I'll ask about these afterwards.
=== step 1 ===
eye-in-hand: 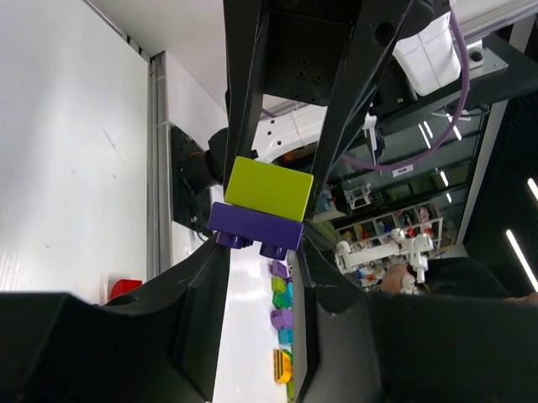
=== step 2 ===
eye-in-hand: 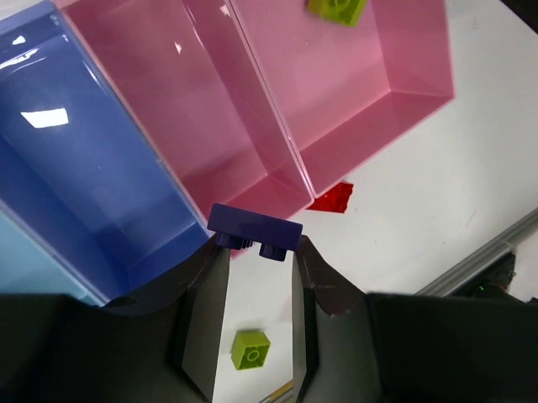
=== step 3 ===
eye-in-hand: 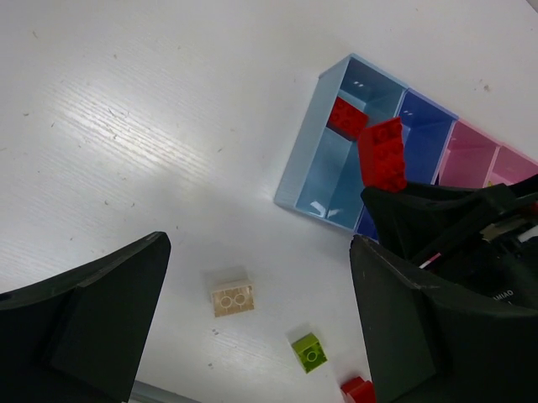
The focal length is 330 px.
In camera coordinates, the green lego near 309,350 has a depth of 40.4 cm.
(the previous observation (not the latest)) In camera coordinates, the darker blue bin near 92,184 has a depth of 23.2 cm.
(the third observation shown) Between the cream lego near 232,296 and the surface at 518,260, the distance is 26.7 cm.
